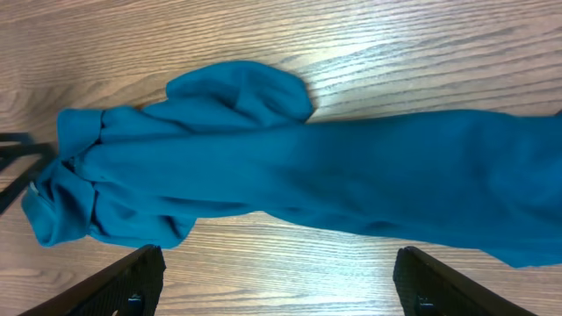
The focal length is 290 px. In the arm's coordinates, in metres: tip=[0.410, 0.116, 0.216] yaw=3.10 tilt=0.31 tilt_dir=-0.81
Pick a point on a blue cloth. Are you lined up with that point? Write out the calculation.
Blue cloth: at (443, 178)
Where the gripper would land: (324, 149)
Offset right in the image ≈ 0.111 m
Offset up in the image ≈ -0.020 m
Image right, in the arm's axes = (cos(yaw), sin(yaw)) = (cos(3.10), sin(3.10)) = (-0.999, 0.042)
Image up, in the arm's axes = (-sin(yaw), cos(yaw)) = (-0.042, -0.999)
Move = offset right × image right + offset up × image up = 0.111 × (-0.999, 0.042) + (-0.020) × (-0.042, -0.999) = (-0.110, 0.025) m
New position = tip + move = (0.410, 0.116) + (-0.110, 0.025) = (0.300, 0.141) m
Distance to move = √((-0.110)² + 0.025²) = 0.113 m
Lined up (within 0.02 m)? 0.113 ≥ 0.02, so no
